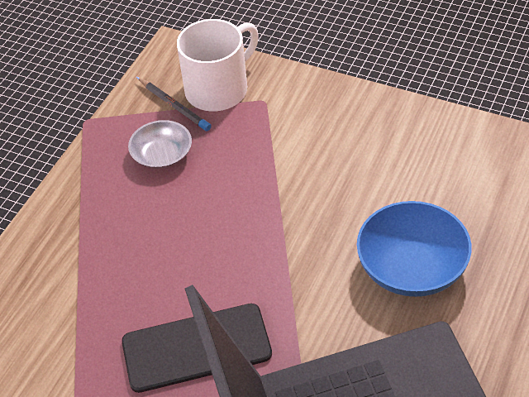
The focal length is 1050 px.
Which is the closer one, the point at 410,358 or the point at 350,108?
the point at 410,358

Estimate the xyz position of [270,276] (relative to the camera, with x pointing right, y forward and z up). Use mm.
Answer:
(7, 1162, -87)

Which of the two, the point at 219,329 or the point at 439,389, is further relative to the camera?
the point at 439,389

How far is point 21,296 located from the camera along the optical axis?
1169mm

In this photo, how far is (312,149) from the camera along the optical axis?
128.6cm

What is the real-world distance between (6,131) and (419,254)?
52.41 inches

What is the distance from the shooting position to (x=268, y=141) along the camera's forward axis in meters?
1.295

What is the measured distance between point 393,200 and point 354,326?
0.181 metres

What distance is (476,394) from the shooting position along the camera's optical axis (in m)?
1.038

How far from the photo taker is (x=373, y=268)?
45.18 inches

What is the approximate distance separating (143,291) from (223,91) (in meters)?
0.294

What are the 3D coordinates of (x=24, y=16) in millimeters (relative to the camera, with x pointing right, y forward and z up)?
(-576, 2511, 437)

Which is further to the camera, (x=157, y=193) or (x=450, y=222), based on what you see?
(x=157, y=193)

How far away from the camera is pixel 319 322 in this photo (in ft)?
3.680

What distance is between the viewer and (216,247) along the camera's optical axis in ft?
3.913

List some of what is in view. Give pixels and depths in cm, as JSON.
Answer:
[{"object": "bowl", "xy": [159, 144], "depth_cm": 129.8}, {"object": "mug", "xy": [219, 75], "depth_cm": 129.0}]

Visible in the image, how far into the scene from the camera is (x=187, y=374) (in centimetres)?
107.8

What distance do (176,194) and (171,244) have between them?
0.075 meters
